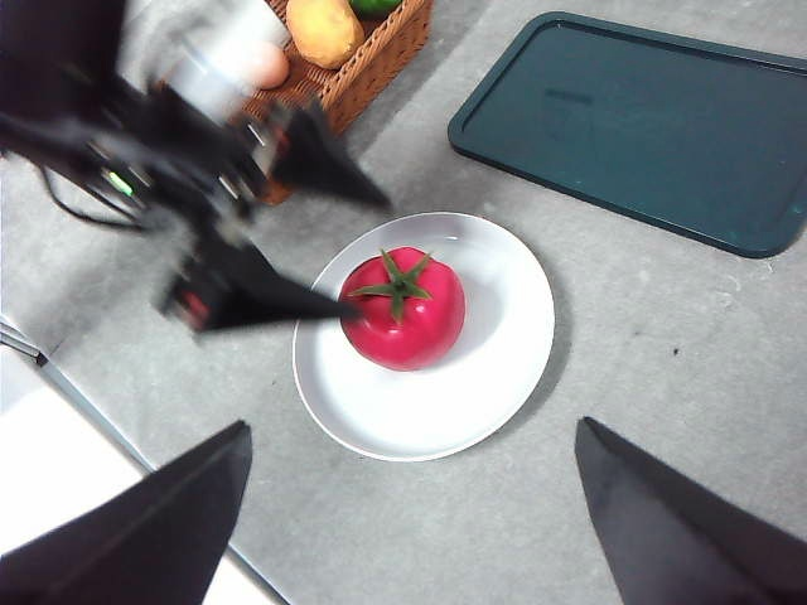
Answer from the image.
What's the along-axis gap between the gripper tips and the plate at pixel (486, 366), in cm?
22.7
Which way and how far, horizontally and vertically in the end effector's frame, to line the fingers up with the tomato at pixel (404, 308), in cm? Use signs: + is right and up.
(-0.6, -5.3)
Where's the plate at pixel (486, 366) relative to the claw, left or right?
right
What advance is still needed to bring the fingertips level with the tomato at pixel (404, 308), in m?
0.206
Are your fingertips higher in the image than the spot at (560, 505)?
yes
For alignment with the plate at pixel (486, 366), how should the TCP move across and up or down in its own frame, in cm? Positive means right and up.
(4.7, -10.2)
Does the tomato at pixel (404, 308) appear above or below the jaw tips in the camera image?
above
